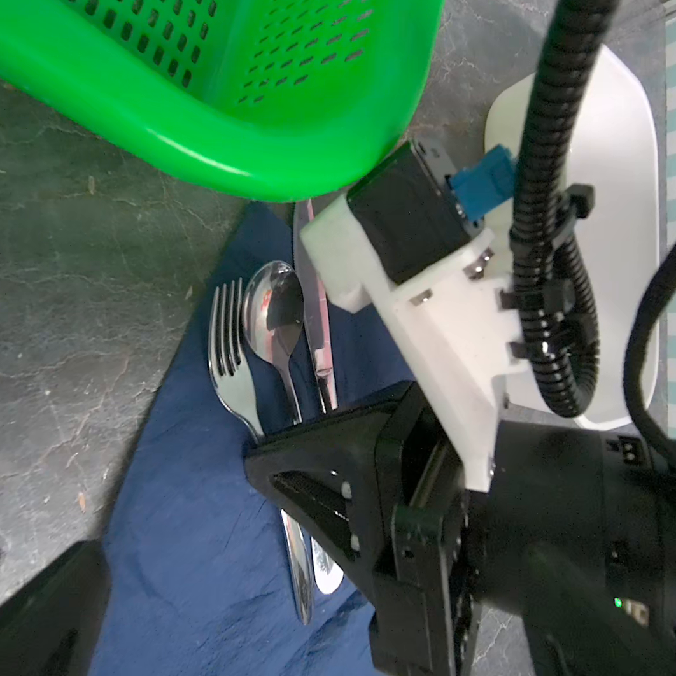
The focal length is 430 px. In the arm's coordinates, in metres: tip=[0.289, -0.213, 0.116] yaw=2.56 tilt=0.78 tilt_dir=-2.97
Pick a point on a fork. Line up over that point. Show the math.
Fork: at (225, 351)
Spot straight below the gripper: (159, 464)
Error right in the picture: about 0.029 m
Error up in the picture: about 0.043 m
Picture right, in the arm's axes = (cos(yaw), sin(yaw)) = (cos(2.56), sin(2.56)) = (-0.836, 0.549)
Picture up, in the arm's axes = (-sin(yaw), cos(yaw)) = (-0.549, -0.836)
Move = error right * picture right + error up * picture up = 0.029 * (-0.836, 0.549) + 0.043 * (-0.549, -0.836) = (-0.048, -0.020) m
New position = tip + move = (0.289, -0.213) + (-0.048, -0.020) = (0.241, -0.233) m
Distance to move = sqrt((-0.048)^2 + (-0.020)^2) = 0.052 m
Lined up to begin with (within 0.02 m)? 0.052 >= 0.02, so no
